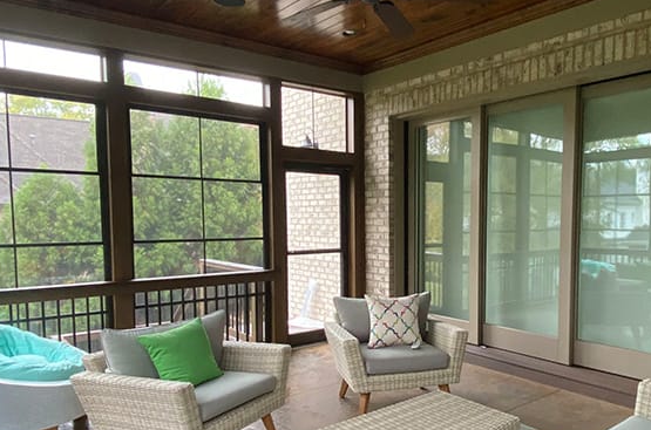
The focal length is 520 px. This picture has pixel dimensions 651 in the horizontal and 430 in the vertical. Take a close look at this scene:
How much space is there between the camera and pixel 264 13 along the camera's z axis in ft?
14.0

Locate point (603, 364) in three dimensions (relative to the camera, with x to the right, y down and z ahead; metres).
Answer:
(2.17, 1.17, 3.72)

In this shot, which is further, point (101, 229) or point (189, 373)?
point (101, 229)

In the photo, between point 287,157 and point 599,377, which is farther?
point 287,157

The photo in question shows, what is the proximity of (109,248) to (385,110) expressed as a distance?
2.89 metres

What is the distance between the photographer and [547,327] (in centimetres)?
415

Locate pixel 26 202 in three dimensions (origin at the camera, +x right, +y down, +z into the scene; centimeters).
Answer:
(-214, -8, 416)

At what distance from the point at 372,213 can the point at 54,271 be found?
9.55 feet

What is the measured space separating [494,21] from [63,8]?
3.31 m

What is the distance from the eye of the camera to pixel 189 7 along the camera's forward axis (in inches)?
167

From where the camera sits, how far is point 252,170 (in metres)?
5.10

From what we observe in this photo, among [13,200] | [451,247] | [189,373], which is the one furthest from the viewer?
[451,247]

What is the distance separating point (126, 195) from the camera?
14.4 feet

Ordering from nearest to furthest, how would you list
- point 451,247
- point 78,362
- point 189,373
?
point 189,373
point 78,362
point 451,247

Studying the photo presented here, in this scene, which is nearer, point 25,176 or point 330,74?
point 25,176

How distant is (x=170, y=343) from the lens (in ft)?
9.73

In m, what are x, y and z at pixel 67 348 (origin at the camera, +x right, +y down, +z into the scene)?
(-1.74, 0.93, 3.83)

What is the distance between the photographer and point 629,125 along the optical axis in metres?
3.59

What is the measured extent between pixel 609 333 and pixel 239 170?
3.52 metres

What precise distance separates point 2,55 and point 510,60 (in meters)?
3.81

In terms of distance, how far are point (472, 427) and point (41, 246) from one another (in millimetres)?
3420

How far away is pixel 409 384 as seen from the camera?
3457mm

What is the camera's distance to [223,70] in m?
4.91
